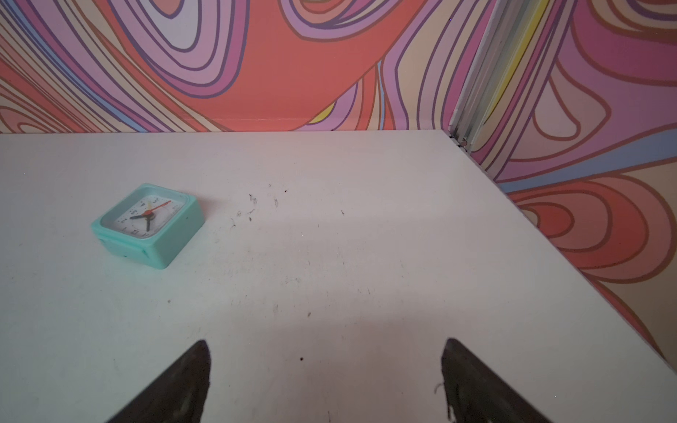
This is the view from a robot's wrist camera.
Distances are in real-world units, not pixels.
straight-line distance pixel [537, 10] to pixel [216, 274]: 48.2 centimetres
pixel [376, 190] compared to pixel [355, 289], nearer: pixel [355, 289]
pixel [537, 10] camera range: 33.7 centimetres
camera-to-pixel [70, 228] distance: 21.8 centimetres
pixel [216, 274] camera distance: 20.0 centimetres
distance camera to pixel [498, 397]: 6.8 centimetres
pixel [292, 13] depth estimate: 33.1 centimetres
Euclidean pixel [70, 228]–pixel [376, 190]: 31.5 centimetres
